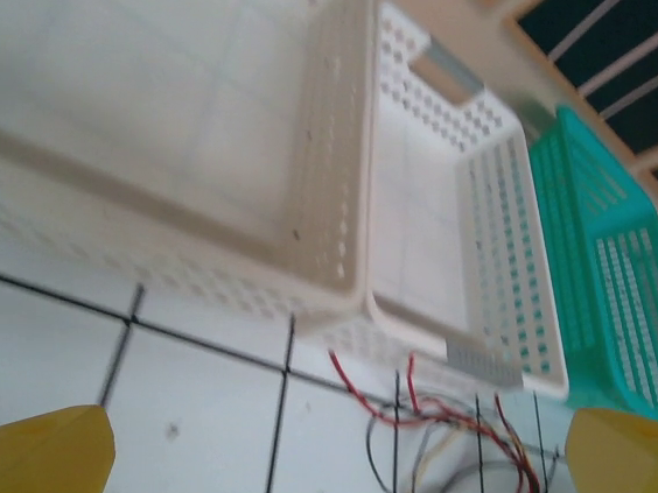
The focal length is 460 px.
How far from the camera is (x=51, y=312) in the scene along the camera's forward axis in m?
0.22

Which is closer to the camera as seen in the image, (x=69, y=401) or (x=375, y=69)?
(x=69, y=401)

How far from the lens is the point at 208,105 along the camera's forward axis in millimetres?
328

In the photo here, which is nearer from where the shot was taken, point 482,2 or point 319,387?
point 319,387

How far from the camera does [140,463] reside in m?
0.22

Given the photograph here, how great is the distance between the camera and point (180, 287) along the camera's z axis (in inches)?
9.76

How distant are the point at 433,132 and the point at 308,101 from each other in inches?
6.89

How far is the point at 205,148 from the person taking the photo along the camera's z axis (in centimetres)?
31.3

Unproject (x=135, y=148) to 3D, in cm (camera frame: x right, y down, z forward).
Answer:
(-11.6, -5.9, 27.9)

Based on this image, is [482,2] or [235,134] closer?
[235,134]

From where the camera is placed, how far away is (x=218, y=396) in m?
0.26

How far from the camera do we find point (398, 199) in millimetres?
432

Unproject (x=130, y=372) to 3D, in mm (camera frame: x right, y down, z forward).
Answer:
(-101, 64, 232)

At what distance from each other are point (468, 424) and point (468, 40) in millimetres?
413

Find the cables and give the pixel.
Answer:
(475,446)

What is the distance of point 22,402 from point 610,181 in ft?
2.20

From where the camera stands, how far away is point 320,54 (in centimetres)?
39.7

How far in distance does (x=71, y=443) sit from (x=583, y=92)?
2.139 feet
